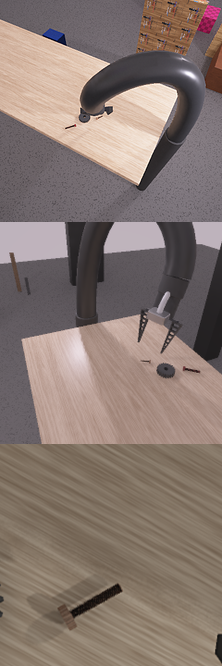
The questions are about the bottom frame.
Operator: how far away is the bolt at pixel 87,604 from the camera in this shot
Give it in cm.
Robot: 15 centimetres.
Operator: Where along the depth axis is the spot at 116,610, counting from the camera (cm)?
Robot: 16 centimetres.
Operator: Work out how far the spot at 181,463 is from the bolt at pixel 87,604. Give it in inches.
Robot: 3 inches.
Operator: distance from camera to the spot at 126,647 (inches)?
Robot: 6 inches.
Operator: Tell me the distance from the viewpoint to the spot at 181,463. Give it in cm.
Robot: 17 centimetres.
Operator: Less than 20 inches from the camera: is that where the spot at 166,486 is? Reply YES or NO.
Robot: YES.
